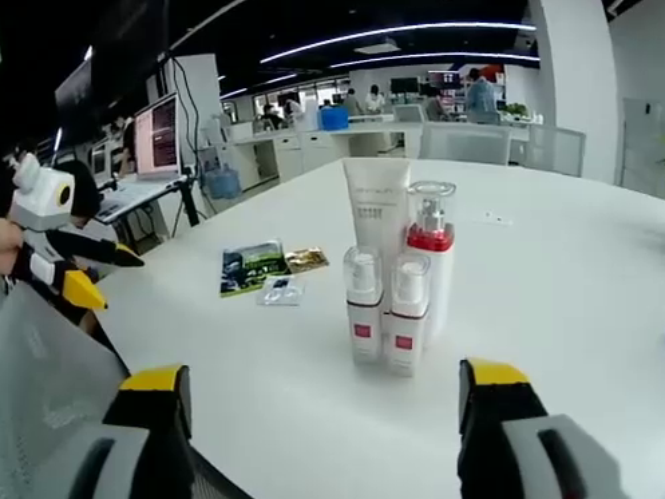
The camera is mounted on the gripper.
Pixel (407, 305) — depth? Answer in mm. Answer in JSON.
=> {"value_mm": 203}
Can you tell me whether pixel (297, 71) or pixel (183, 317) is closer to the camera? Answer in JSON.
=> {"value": "pixel (183, 317)"}
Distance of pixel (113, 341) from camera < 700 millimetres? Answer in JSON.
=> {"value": true}
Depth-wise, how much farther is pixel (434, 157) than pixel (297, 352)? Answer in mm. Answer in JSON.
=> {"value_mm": 880}
